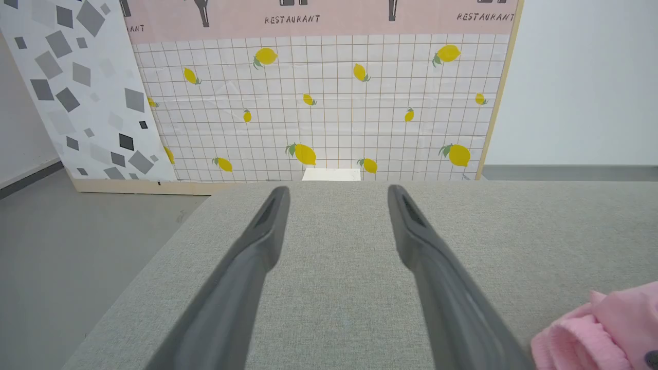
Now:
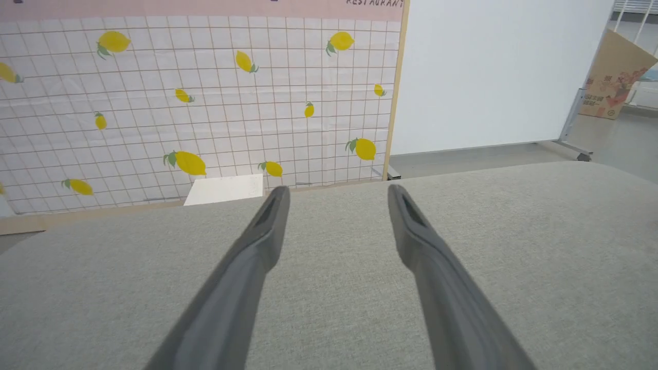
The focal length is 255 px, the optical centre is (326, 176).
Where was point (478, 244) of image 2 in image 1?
[573, 233]
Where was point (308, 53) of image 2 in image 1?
[415, 64]
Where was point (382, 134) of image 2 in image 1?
[478, 142]
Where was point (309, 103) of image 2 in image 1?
[410, 108]
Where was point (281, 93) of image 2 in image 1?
[386, 100]
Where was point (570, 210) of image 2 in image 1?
out of view
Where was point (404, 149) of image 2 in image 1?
[501, 160]
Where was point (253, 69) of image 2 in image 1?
[366, 78]
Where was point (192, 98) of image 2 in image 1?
[315, 102]
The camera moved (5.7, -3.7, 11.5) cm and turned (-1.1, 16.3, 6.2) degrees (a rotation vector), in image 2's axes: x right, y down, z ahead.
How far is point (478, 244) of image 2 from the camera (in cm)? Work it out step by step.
In image 1: (573, 233)
Lens distortion: too large to triangulate
Depth by eye: about 27.4 cm
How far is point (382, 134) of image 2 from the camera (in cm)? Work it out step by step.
In image 1: (478, 142)
Lens distortion: small
With the camera's turn undone = (478, 142) rotated by (1.1, -16.3, -6.2) degrees = (388, 130)
Parallax in x = 388 - 382 = 6 px, too small to triangulate
Depth by eye: about 83.5 cm
